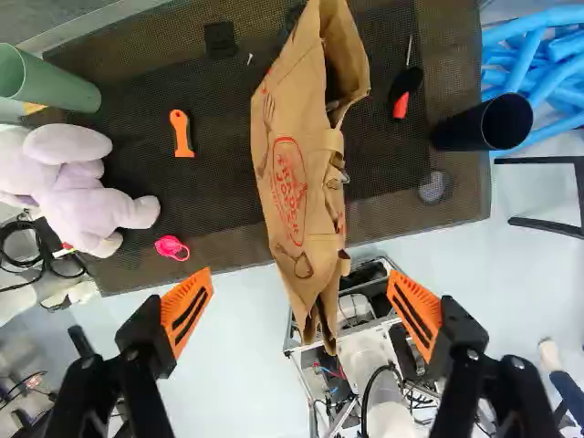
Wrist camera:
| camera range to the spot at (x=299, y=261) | 36.2 centimeters |
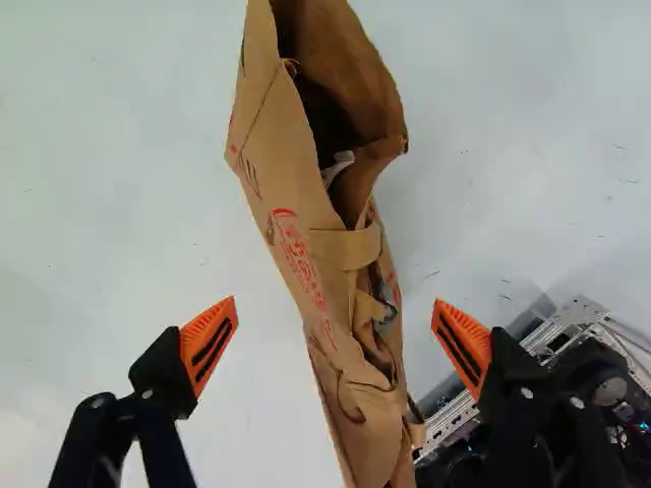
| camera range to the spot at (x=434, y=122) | 38.6 centimeters |
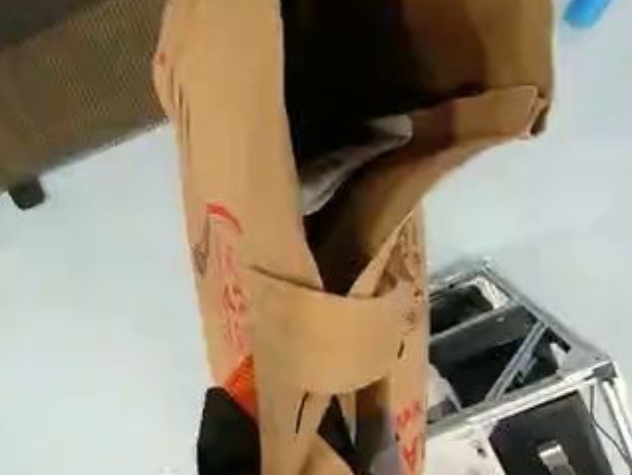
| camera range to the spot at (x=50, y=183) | 112.4 centimeters |
